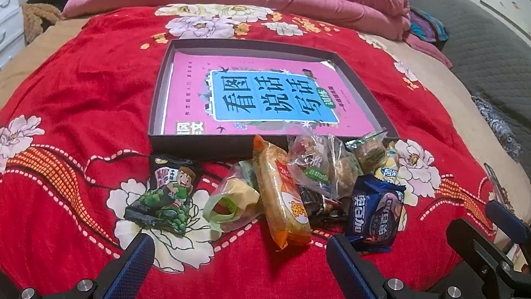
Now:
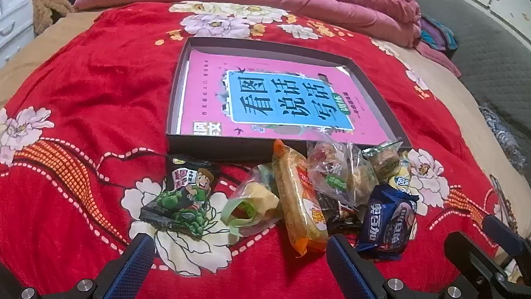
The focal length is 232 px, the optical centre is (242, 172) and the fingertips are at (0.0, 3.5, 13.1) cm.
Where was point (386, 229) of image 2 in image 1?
[371, 220]
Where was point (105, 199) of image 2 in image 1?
[92, 200]
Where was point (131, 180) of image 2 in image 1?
[117, 181]
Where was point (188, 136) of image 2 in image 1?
[171, 137]
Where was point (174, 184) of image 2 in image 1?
[157, 183]
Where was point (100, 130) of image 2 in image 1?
[88, 134]
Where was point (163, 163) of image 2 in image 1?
[147, 164]
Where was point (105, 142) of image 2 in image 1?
[92, 146]
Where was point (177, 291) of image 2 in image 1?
[162, 287]
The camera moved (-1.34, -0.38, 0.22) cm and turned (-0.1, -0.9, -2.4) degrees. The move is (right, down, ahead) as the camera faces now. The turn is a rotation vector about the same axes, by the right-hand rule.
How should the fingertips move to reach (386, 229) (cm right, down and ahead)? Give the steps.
Match in image 1: (371, 220)
Lens distortion: too large to triangulate
Depth by eye ≈ 16.9 cm
Right of the camera ≈ 12.5 cm
Down from the camera ≈ 4.9 cm
From the fingertips = (right, down, depth) - fingertips = (12.5, 4.9, 16.9) - (0.0, 3.5, 13.1) = (12.5, 1.4, 3.8) cm
Is that point where the fingertips would close? no
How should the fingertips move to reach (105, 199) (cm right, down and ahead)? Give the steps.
Match in image 1: (92, 200)
Lens distortion: too large to triangulate
Depth by eye ≈ 17.1 cm
Right of the camera ≈ -11.6 cm
Down from the camera ≈ 2.3 cm
From the fingertips = (right, down, depth) - fingertips = (-11.6, 2.3, 17.1) - (0.0, 3.5, 13.1) = (-11.6, -1.2, 4.0) cm
Is that point where the fingertips would close? no
